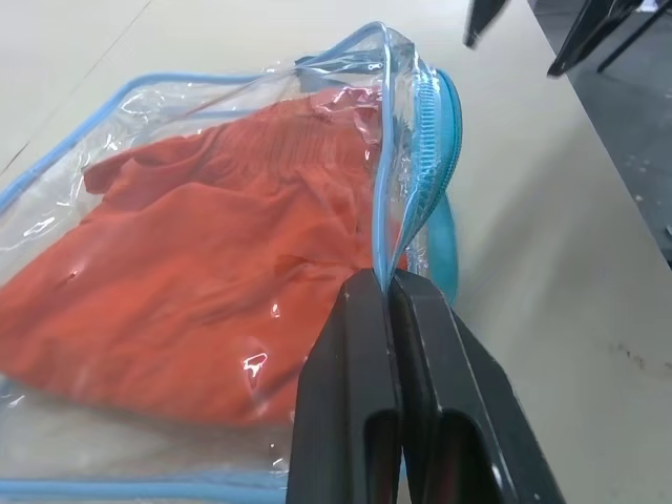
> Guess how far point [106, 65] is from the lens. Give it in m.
0.377 metres
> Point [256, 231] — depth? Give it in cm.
18.7 centimetres
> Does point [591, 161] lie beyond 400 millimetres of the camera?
No
